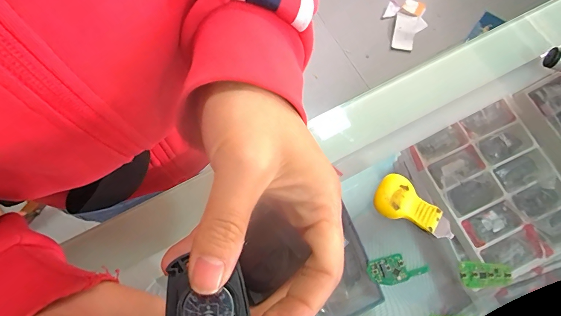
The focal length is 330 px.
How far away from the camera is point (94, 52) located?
5.26 inches

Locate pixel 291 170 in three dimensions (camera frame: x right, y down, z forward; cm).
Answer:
(0.5, 0.5, 13.8)

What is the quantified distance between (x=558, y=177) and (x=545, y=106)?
10.4cm

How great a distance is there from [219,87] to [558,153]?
53.5 centimetres

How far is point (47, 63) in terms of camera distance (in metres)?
0.124

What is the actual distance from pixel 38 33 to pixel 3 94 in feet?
0.092

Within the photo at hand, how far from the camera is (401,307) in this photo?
21.12 inches

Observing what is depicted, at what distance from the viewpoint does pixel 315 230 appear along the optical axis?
0.461 feet

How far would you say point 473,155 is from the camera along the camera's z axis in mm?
485

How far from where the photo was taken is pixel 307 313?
0.130 m

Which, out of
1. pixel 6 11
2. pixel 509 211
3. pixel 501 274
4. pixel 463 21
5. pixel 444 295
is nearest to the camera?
pixel 6 11

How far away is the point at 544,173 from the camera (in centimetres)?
46.9

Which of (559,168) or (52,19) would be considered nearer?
(52,19)

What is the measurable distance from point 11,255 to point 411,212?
270mm

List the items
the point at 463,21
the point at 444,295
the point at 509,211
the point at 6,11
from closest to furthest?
the point at 6,11, the point at 509,211, the point at 444,295, the point at 463,21

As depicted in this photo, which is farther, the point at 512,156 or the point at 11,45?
the point at 512,156

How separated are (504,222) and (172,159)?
17.87 inches

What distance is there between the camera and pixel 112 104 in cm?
15.6

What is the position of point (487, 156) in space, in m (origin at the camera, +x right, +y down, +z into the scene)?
(0.305, -0.002, 0.480)

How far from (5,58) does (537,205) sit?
57.9 centimetres

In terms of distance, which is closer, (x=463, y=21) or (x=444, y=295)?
(x=444, y=295)

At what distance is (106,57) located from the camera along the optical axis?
140mm

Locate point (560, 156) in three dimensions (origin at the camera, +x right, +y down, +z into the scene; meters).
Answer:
(0.399, -0.003, 0.464)
